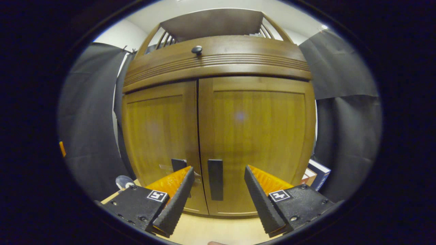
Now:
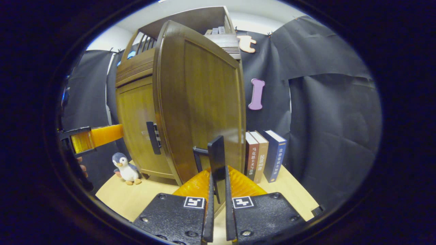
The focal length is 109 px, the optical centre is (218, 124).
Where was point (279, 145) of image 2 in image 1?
[324, 176]
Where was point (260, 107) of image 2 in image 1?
hidden
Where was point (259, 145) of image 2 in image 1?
[308, 178]
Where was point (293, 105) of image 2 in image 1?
[320, 127]
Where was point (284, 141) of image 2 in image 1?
[329, 171]
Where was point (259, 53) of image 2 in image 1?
hidden
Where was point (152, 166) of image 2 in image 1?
hidden
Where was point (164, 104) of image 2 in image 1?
moved
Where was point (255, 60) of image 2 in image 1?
hidden
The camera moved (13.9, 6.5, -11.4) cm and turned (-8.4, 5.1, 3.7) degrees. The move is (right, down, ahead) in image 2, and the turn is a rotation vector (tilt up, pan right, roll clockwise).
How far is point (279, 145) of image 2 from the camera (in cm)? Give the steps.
Match in image 1: (324, 176)
Lens distortion: too large to triangulate
Estimated depth ~ 38.5 cm
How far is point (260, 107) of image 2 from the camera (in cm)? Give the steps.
Match in image 1: hidden, so can't triangulate
Estimated depth ~ 95.8 cm
